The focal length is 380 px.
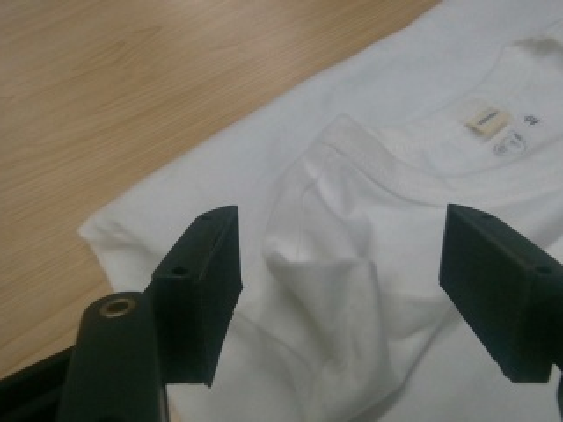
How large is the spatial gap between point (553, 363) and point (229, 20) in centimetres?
25.3

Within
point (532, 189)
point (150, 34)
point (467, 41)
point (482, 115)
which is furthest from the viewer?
point (150, 34)

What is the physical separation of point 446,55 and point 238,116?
11.7 cm

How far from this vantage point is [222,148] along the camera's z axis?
0.570ft

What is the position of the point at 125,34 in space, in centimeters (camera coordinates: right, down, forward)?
(-10.3, -11.7, 25.8)

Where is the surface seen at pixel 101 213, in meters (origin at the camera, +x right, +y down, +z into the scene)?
(-0.078, 0.001, 0.170)

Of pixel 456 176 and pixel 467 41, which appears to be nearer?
pixel 456 176

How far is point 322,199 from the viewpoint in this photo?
14.6 centimetres

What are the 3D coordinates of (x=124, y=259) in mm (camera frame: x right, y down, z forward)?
(-66, 20, 163)

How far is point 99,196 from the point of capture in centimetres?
18.4

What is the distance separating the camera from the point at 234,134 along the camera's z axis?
17.7 cm

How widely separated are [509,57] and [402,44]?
58 millimetres

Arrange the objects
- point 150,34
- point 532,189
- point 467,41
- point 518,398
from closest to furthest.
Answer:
point 518,398 → point 532,189 → point 467,41 → point 150,34

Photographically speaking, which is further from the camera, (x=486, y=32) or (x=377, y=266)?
(x=486, y=32)

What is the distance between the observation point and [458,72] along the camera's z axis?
0.640 ft

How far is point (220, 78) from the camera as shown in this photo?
0.219 meters

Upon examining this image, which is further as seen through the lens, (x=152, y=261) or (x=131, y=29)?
(x=131, y=29)

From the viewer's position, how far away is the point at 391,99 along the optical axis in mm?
189

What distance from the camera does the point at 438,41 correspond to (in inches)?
8.11

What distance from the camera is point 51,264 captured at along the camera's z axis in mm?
168

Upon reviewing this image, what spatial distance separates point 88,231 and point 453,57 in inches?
7.90

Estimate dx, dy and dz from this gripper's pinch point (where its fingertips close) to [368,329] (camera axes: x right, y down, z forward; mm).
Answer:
(11, 28, 0)

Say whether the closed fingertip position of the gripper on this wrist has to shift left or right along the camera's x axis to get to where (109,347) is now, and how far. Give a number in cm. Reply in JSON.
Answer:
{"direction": "left", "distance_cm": 4.1}

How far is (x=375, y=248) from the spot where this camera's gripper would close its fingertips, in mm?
33

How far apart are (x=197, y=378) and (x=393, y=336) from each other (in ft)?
0.251

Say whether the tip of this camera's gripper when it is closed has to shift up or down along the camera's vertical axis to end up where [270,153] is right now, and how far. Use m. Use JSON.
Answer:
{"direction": "up", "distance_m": 0.033}
